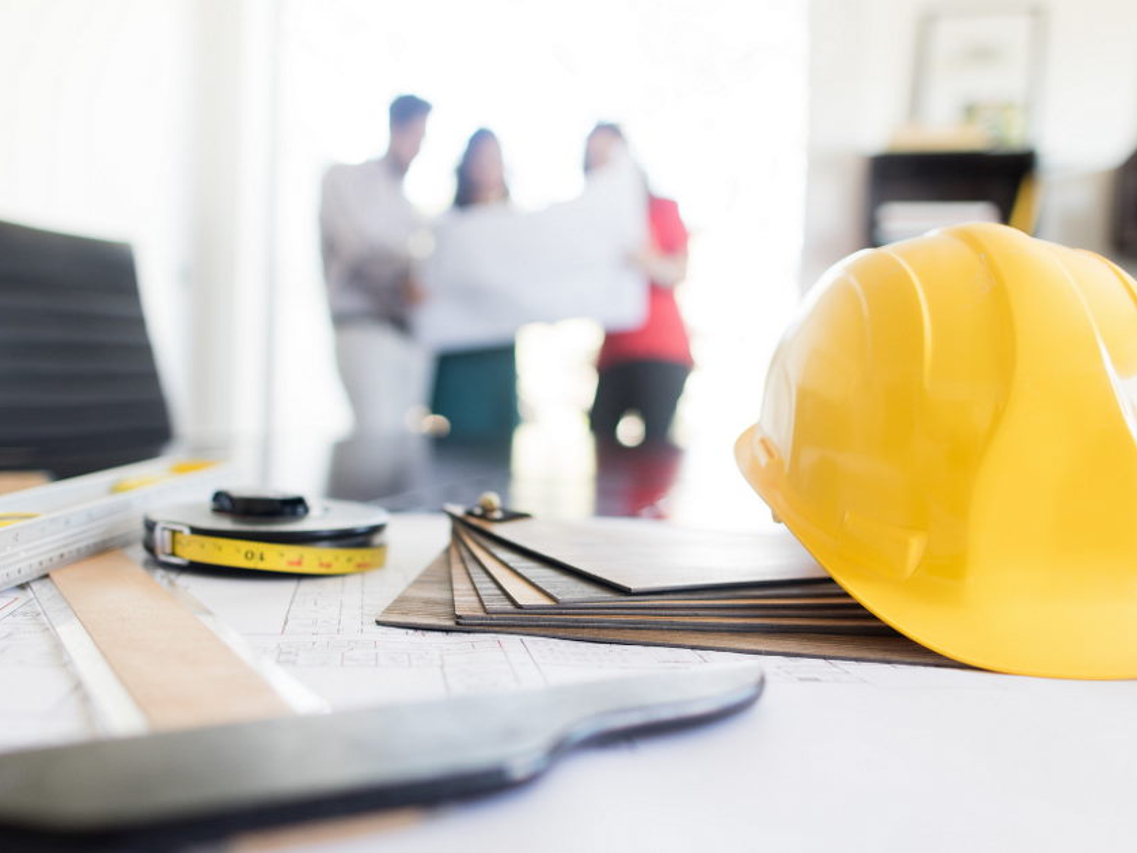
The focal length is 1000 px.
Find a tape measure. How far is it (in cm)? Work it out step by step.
Position in the image: (269, 534)
Opposite edges: (146, 533), (382, 537)
Size in pixels = sqrt((382 - 146)^2 + (537 - 533)^2) = 236 px
True size ≈ 13.5 cm
Distance from the camera = focal length * true size / size in pixels = 1000 * 13.5 / 236 = 57.2 cm
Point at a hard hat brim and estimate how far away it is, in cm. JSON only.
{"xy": [1029, 614], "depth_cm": 46.3}
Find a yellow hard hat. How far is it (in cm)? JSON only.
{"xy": [1000, 459], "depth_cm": 46.0}
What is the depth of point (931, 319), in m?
0.480
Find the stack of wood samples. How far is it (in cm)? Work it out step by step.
Position in the image: (641, 591)
Opposite edges: (425, 571), (954, 664)
Size in pixels = sqrt((954 - 425)^2 + (664 - 571)^2) = 537 px
True size ≈ 27.2 cm
Distance from the camera = focal length * true size / size in pixels = 1000 * 27.2 / 537 = 50.7 cm
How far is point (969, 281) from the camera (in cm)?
48.8
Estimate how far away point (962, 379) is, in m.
0.467
